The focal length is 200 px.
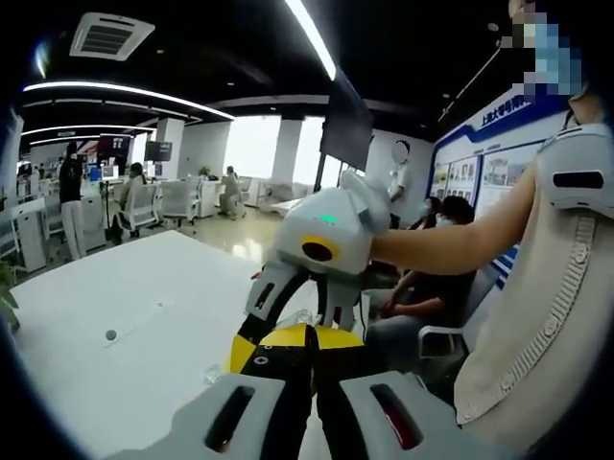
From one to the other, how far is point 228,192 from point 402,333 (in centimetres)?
428.9

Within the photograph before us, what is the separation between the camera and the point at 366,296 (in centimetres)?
77.1

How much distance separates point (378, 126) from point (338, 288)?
4835 millimetres

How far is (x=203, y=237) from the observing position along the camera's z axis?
2.96m

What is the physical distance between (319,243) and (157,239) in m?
1.15

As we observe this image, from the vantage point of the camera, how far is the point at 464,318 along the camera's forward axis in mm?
766

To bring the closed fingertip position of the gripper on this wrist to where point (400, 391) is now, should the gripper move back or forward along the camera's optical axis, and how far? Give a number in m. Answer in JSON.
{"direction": "back", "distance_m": 0.081}

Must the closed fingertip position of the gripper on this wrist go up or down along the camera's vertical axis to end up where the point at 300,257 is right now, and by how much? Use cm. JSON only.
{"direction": "up", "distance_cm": 2.9}

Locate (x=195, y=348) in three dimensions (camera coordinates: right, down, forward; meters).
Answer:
(-0.287, 0.292, 0.381)

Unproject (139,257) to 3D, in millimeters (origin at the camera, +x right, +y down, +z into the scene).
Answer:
(-783, 123, 678)

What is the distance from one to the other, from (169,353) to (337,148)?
34.69 inches

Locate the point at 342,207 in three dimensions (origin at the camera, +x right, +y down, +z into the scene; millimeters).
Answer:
(23, -16, 143)

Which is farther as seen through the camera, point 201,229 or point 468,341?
point 201,229

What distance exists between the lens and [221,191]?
4.34 metres

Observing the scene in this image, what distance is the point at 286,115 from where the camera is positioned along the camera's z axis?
466.7 centimetres

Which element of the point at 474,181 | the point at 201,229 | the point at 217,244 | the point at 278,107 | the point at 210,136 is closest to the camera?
the point at 474,181

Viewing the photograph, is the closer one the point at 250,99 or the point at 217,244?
the point at 217,244

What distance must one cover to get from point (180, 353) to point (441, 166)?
428.3cm

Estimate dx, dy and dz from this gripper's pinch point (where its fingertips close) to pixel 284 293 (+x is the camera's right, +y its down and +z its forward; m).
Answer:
(-0.021, 0.006, 0.051)

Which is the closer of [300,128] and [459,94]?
[459,94]

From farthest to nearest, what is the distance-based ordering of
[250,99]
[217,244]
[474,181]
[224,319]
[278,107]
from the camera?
[278,107] → [250,99] → [217,244] → [474,181] → [224,319]

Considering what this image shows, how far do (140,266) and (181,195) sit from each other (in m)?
2.48

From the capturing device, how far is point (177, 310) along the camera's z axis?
482 millimetres

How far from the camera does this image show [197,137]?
17.118 ft

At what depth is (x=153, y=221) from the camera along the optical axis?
7.064ft

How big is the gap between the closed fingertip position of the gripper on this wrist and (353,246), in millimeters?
53

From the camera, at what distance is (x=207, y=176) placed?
4.11 meters
